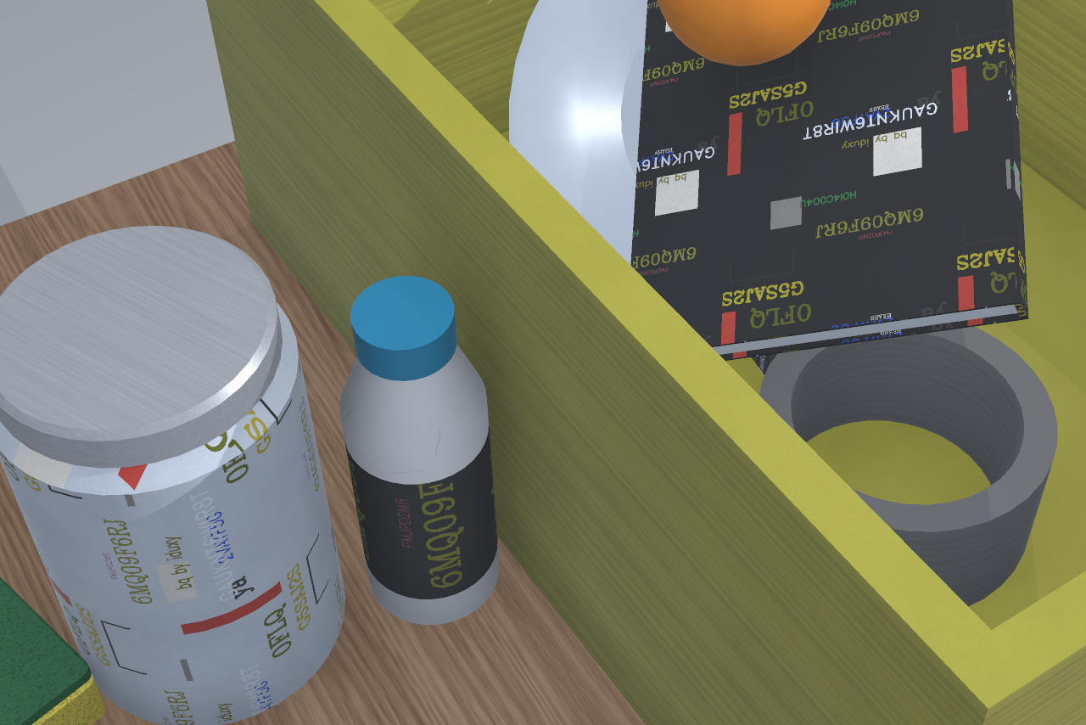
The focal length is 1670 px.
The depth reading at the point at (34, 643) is 52.6 cm.
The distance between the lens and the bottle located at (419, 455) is 49.5 cm.
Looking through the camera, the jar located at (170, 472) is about 44.3 cm away.
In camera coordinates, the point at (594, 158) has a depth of 64.2 cm.
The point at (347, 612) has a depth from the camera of 56.5 cm.
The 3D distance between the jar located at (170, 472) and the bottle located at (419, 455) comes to 8.1 cm.
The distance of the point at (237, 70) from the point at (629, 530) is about 25.5 cm.
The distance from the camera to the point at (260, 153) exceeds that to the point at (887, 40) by 8.7 cm.
